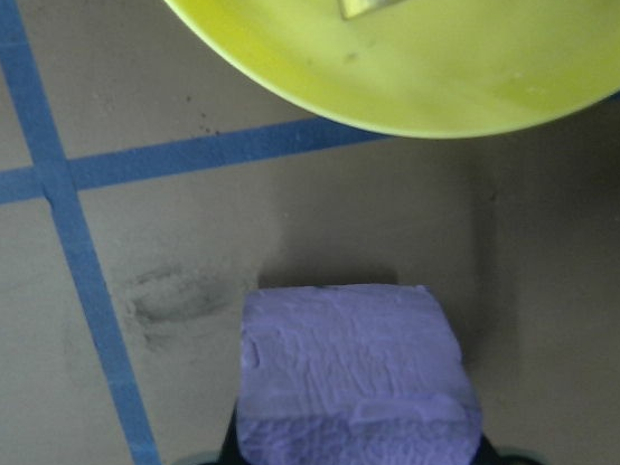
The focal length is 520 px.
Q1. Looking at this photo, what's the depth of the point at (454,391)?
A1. about 126 mm

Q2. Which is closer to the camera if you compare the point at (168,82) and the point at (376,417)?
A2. the point at (376,417)

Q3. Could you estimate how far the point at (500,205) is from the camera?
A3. about 170 mm

